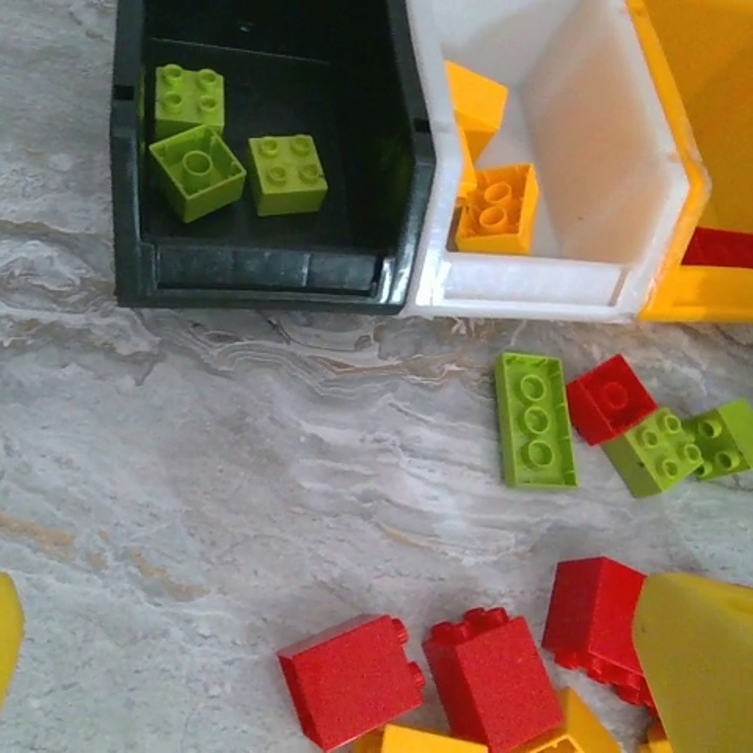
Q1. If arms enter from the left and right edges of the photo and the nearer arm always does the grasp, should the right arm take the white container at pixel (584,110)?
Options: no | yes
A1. yes

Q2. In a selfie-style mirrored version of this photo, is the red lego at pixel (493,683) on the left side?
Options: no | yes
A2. yes

